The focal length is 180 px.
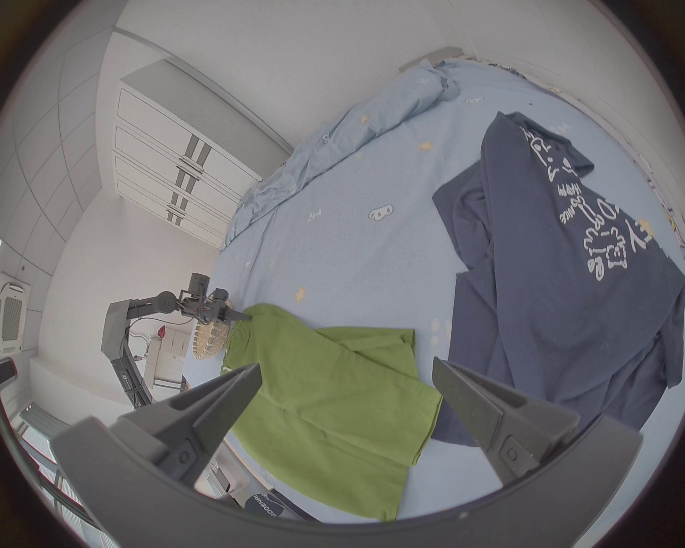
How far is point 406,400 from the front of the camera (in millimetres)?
178

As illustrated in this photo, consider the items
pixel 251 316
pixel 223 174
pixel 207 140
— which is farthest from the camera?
pixel 223 174

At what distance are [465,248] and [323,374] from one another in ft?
0.879

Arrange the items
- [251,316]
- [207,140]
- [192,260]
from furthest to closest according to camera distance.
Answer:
[192,260] → [207,140] → [251,316]

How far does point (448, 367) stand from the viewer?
0.075m

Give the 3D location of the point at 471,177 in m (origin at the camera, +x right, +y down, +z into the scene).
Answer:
(0.207, -0.153, 0.234)

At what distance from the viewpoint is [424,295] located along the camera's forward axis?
0.230 metres

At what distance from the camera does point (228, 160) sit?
3.632 ft

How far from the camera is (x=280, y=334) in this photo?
1.140ft

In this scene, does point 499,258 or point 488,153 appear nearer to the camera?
point 499,258

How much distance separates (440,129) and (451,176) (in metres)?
0.185

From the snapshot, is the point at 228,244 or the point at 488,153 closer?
the point at 488,153

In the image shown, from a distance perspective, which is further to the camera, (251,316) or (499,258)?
(251,316)

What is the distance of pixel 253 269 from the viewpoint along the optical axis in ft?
2.110

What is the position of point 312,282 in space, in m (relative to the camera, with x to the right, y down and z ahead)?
(-0.063, 0.016, 0.392)

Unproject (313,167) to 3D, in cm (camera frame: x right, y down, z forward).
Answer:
(-10.4, -39.4, 62.0)

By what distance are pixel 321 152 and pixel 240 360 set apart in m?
0.705

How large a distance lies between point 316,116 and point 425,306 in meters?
1.702

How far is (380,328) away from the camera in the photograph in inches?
9.53

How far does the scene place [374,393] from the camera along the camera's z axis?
0.210 m

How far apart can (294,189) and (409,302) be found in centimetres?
64.8

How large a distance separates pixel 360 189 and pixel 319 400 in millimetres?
443

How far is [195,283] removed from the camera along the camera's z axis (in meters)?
0.436
